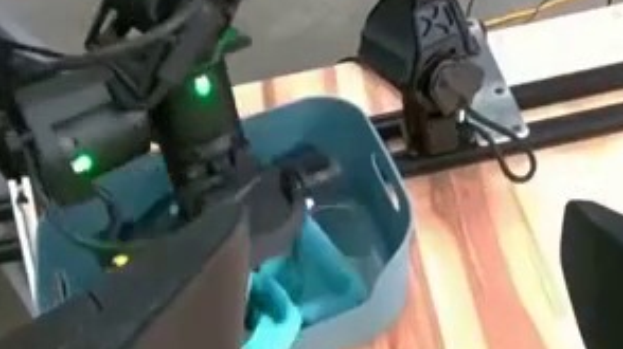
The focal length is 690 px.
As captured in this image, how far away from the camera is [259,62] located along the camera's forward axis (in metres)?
2.245

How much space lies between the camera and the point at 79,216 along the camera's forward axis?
56.9cm

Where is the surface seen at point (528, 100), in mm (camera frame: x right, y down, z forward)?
(224, -76, 693)

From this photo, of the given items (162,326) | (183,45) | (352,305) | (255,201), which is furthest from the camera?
(352,305)

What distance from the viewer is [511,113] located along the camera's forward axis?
2.183 ft

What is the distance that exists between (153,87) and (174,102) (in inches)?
0.98

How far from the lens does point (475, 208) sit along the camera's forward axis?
634mm

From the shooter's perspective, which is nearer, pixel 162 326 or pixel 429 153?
pixel 162 326

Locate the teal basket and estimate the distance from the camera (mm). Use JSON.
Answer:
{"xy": [369, 185], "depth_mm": 608}

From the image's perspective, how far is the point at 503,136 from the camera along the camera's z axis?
0.654 m

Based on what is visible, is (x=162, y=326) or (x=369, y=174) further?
(x=369, y=174)

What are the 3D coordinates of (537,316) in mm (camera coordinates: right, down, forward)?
(182, 113, 555)

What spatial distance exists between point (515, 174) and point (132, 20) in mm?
398

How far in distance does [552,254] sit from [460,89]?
16.2 centimetres

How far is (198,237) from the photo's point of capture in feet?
0.298

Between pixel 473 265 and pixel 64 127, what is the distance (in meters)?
0.359

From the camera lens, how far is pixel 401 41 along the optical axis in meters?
0.561

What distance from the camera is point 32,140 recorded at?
400 mm
